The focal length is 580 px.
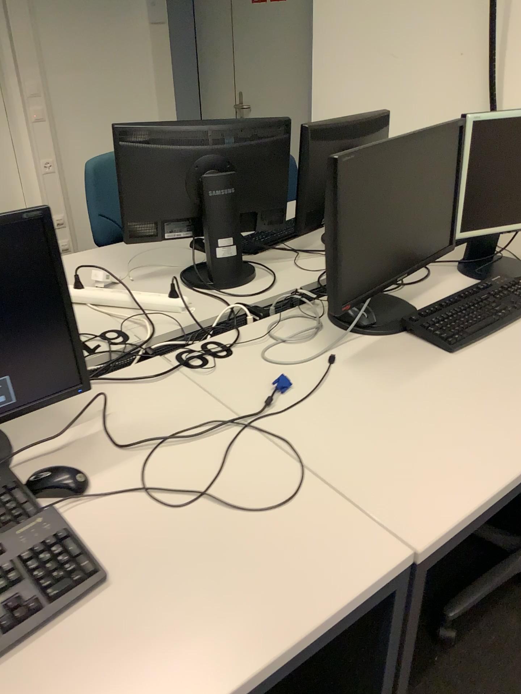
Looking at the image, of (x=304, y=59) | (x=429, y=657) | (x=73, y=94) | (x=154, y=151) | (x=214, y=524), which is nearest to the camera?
(x=214, y=524)

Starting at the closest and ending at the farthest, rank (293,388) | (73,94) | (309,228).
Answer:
(293,388) → (309,228) → (73,94)

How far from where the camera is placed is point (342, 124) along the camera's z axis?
203 cm

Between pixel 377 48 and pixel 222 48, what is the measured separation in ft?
4.95

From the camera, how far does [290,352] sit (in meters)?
1.43

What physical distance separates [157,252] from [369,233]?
908mm

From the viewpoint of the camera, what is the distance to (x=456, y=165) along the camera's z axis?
1.56m

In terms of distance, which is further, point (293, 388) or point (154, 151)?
point (154, 151)

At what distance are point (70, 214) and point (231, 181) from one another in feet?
8.62

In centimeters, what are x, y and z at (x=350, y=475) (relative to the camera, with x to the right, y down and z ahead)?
(16, 23, 104)

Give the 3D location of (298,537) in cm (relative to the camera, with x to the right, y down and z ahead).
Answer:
(6, 30, 92)

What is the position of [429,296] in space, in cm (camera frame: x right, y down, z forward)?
(49, -15, 169)

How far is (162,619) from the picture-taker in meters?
0.80

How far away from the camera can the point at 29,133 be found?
373 cm

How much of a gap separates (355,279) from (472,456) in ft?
1.75

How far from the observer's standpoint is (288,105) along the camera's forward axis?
3.30 meters

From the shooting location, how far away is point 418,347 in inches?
56.8

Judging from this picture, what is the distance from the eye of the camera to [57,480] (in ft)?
3.34

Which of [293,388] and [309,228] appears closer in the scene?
[293,388]

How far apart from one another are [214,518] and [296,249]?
1324 mm

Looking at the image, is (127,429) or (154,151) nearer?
(127,429)

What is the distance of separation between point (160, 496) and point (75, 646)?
0.94ft

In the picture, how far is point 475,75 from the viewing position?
87.3 inches
